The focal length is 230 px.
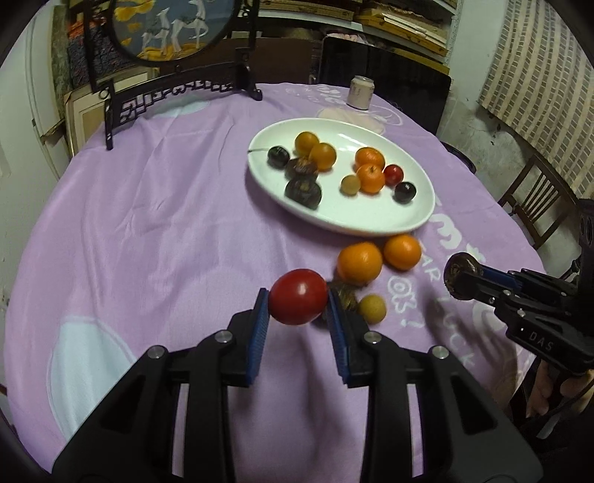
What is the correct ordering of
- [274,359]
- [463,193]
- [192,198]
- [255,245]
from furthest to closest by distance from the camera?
[463,193], [192,198], [255,245], [274,359]

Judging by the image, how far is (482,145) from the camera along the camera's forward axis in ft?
3.55

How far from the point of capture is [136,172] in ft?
0.87

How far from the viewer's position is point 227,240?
214mm

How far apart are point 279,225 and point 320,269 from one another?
2.51 inches

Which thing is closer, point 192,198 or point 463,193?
point 192,198

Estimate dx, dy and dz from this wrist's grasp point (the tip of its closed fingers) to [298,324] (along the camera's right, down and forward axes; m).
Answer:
(0.001, 0.009, -0.022)

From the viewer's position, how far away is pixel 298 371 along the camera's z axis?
148 mm

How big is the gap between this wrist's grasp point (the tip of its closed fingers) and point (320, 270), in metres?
0.08

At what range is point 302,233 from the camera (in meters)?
0.23

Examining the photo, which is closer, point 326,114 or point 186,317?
point 186,317

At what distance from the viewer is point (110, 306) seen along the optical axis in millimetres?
146

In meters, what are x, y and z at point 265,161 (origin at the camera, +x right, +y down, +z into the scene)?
(-0.041, -0.096, 0.280)

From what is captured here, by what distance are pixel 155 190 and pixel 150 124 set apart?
25.8cm

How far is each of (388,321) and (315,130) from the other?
30.9cm

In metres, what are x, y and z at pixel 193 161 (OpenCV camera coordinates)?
(-0.147, -0.105, 0.289)

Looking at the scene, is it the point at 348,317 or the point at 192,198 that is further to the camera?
the point at 192,198

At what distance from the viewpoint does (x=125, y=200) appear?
230mm

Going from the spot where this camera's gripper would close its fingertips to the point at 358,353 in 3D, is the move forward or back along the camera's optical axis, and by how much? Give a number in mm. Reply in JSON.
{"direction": "back", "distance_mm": 64}

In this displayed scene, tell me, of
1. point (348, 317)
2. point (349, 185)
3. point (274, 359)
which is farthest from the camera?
point (349, 185)

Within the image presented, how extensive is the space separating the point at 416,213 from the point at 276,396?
25.2 cm

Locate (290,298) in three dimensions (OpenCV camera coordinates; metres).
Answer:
(-0.003, 0.029, 0.102)

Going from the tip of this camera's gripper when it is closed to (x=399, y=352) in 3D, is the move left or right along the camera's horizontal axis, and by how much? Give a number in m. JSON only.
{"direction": "right", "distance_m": 0.033}

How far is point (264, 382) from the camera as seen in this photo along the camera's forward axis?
0.460 feet

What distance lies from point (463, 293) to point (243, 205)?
9.28 inches

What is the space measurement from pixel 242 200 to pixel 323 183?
102 millimetres

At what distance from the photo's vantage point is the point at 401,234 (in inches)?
8.46
